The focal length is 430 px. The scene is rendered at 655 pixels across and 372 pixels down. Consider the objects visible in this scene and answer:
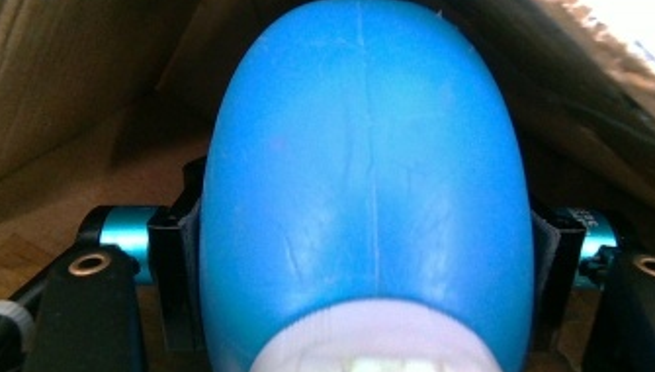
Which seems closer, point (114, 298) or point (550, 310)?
point (114, 298)

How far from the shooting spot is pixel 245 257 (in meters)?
0.07

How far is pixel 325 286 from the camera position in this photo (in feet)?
0.21

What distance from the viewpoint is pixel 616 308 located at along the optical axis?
68mm

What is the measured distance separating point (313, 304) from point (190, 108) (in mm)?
176

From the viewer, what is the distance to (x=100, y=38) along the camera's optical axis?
10.6 cm

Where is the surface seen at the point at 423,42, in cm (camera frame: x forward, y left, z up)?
(7.5, -1.7, 2.5)

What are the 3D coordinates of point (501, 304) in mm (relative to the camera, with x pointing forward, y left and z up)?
(68, -27, -18)

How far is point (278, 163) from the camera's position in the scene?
0.225ft

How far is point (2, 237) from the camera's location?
3.37 inches

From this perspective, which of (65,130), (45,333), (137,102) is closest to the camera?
(45,333)

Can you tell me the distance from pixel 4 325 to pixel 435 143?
0.07m

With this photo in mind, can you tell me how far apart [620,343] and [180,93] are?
0.20 metres

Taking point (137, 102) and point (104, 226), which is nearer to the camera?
point (104, 226)

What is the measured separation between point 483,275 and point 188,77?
7.23 inches

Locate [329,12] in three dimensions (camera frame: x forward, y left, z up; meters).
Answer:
(0.080, 0.000, 0.033)

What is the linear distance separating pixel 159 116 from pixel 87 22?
0.10 metres

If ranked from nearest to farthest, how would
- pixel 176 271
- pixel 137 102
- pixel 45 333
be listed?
1. pixel 45 333
2. pixel 176 271
3. pixel 137 102

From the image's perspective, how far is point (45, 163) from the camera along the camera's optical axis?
110 mm

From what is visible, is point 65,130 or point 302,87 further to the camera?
point 65,130

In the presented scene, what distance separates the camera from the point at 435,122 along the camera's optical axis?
7.0 centimetres

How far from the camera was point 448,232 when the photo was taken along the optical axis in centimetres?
6.6

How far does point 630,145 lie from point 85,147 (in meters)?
0.14
